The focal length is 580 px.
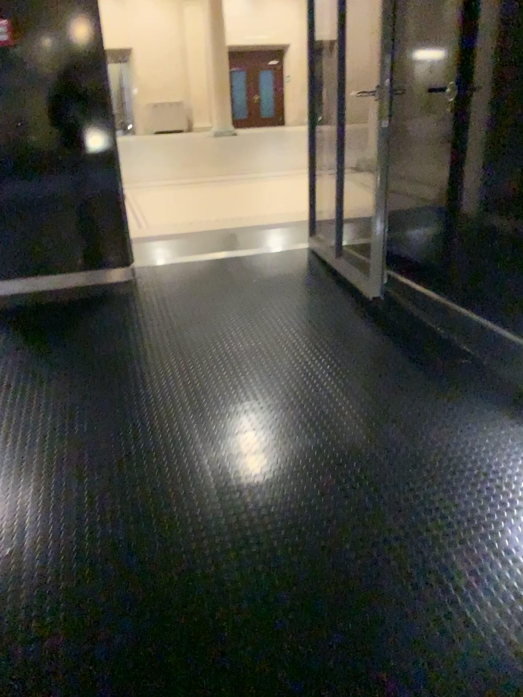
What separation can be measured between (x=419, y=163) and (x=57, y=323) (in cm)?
208

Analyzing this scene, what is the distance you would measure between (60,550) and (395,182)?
2309 mm

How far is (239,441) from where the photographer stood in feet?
7.25

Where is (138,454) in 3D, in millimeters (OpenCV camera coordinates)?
(-448, 420, 2139)

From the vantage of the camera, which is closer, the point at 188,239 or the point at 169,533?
the point at 169,533

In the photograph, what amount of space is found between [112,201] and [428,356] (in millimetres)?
2169

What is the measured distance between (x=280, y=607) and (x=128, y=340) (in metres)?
1.74

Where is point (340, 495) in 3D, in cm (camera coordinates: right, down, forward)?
(26, 51, 191)

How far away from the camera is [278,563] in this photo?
65.2 inches

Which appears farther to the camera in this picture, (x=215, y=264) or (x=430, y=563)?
(x=215, y=264)

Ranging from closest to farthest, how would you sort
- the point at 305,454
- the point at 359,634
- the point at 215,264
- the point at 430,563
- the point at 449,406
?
the point at 359,634, the point at 430,563, the point at 305,454, the point at 449,406, the point at 215,264

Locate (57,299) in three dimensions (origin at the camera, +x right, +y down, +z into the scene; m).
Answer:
(-1.21, -0.25, 3.45)

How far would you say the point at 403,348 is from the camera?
2850 mm

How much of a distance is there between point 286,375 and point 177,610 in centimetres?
128

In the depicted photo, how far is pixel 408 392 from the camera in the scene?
8.16ft

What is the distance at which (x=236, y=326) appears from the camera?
312cm

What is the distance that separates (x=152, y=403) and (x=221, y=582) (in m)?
1.00

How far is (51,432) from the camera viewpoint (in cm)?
226

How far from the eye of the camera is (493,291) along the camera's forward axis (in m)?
2.67

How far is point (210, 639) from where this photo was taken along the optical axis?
4.79 ft

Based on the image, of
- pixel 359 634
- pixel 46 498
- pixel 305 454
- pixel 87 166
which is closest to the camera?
pixel 359 634

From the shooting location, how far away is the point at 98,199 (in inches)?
141

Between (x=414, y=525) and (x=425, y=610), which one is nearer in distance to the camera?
(x=425, y=610)
